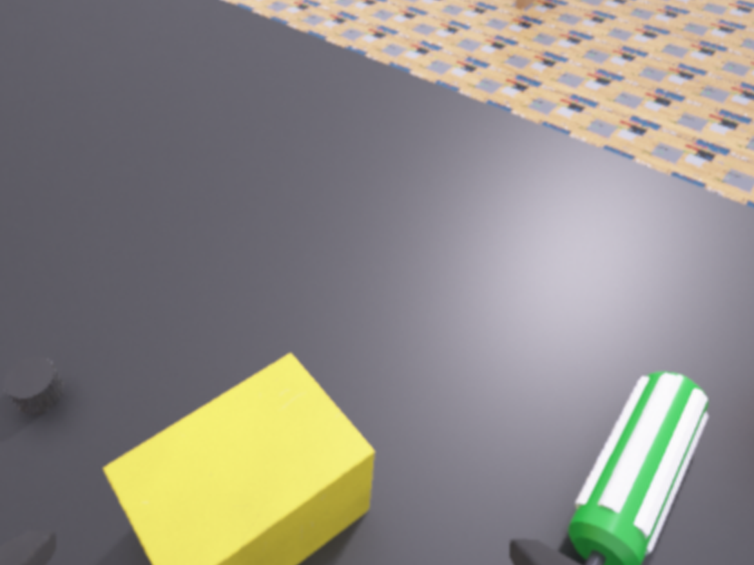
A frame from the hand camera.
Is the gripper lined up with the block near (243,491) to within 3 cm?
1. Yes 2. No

1.

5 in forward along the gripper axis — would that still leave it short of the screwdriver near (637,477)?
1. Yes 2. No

2.

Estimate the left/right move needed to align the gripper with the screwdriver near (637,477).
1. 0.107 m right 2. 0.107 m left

1.

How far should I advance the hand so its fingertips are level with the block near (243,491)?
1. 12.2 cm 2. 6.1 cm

2.

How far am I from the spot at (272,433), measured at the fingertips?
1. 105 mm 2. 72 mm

2.

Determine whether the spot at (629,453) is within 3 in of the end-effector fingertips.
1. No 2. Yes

1.

